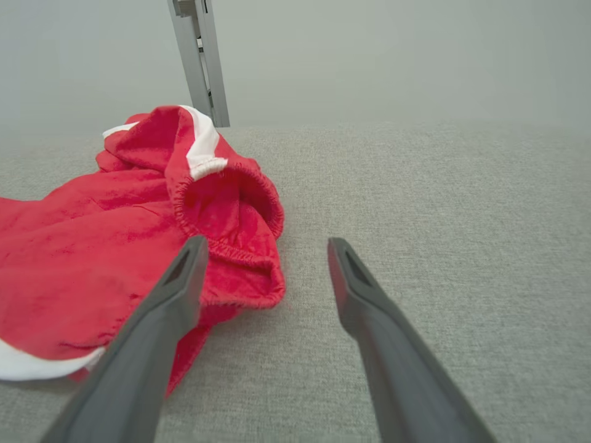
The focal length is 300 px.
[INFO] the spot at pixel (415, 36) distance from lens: 57.3 centimetres
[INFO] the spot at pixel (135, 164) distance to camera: 25.4 centimetres
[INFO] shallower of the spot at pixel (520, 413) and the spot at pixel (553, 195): the spot at pixel (520, 413)
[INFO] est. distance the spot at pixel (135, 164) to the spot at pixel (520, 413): 29.6 centimetres
